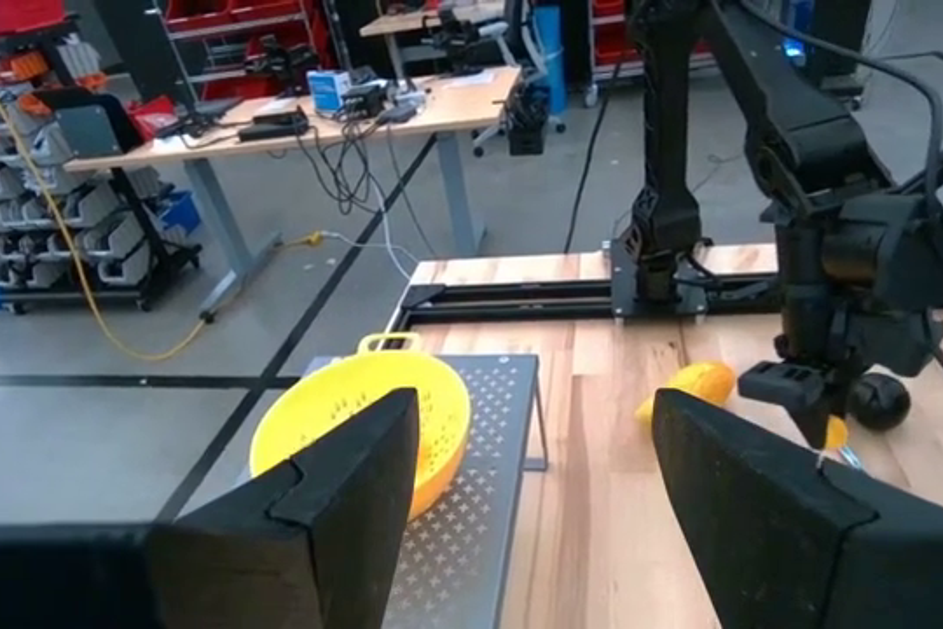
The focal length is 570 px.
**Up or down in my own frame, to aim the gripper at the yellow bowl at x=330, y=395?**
down

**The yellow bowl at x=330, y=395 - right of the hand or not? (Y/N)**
N

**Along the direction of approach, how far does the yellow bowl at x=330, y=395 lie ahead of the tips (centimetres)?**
29.9 centimetres

